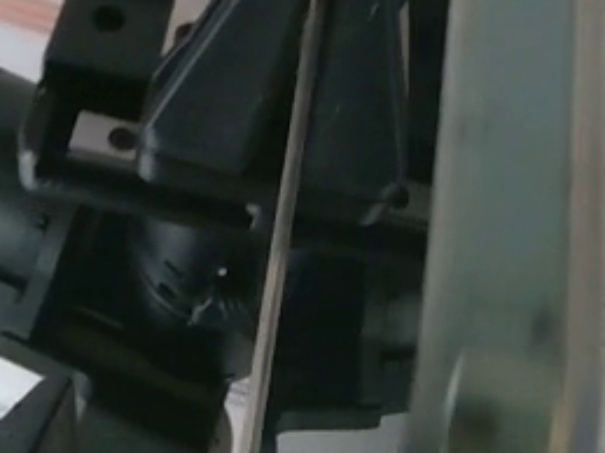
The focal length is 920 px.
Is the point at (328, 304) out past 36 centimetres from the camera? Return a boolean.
False
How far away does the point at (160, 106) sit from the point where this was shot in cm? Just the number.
16.3
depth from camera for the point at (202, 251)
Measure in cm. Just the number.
21.6
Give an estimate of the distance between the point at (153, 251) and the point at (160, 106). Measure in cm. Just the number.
7.8
